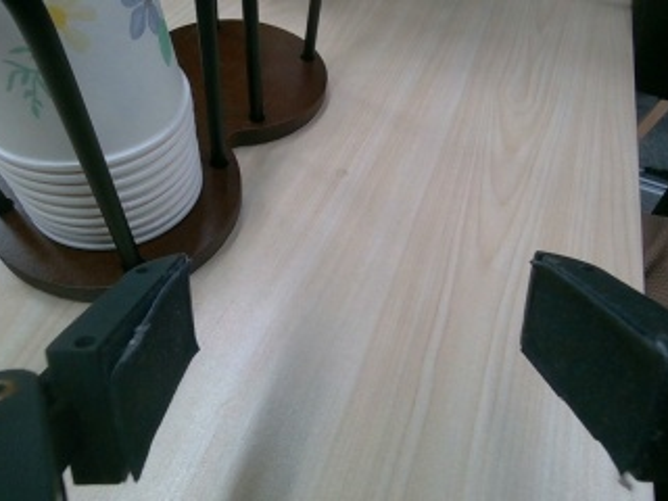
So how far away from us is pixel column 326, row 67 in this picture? The distance from the camera to pixel column 326, row 67 is 0.266 meters.
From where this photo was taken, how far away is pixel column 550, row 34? From the lens, pixel column 550, row 34 is about 0.343 meters away.
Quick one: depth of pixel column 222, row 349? Looking through the camera, pixel column 222, row 349 is about 0.169 meters away.
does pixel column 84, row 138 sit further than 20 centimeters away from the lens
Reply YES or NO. NO
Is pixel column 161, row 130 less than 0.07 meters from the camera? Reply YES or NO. NO
